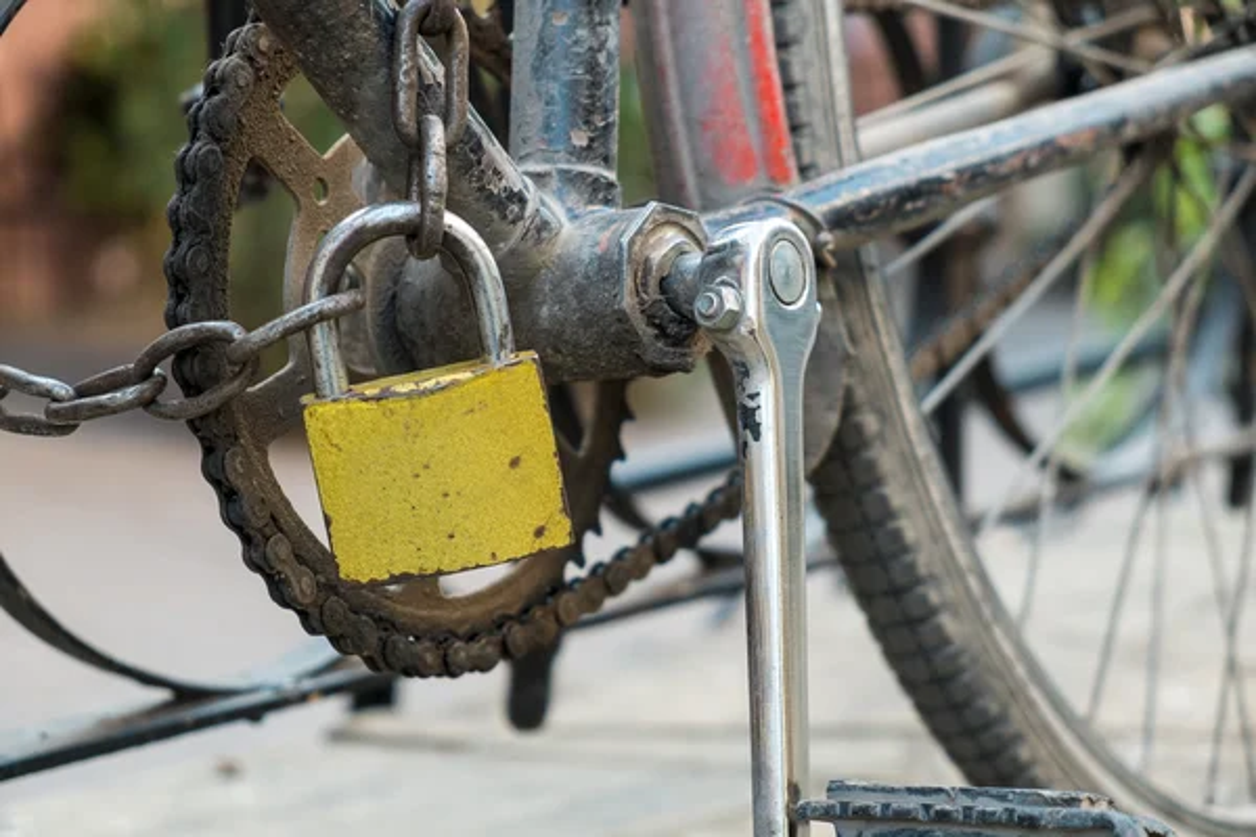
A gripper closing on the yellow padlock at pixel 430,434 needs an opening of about 2.6 inches.
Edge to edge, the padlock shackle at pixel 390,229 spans 2.1 inches.
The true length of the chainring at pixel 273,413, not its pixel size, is 7.5 inches.
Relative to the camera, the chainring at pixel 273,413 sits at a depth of 33.1 inches.
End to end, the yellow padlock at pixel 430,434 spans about 4.0 inches.
